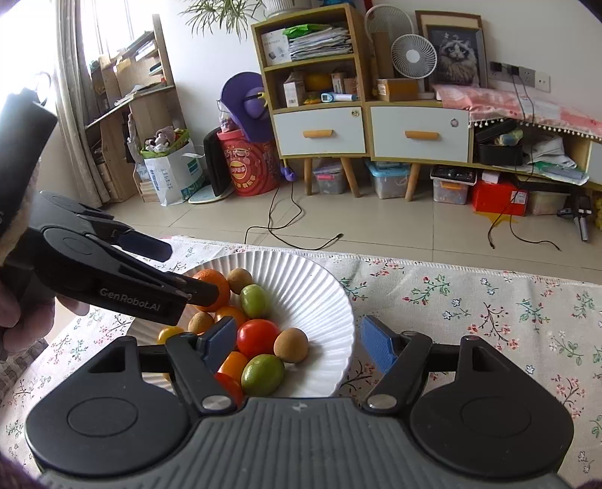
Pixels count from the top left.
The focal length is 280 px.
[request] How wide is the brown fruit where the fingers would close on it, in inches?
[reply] 1.0 in
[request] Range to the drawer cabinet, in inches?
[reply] 33.7 in
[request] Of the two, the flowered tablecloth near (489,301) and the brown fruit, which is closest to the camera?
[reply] the brown fruit
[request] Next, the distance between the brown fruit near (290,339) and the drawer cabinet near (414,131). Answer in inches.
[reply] 36.3 in
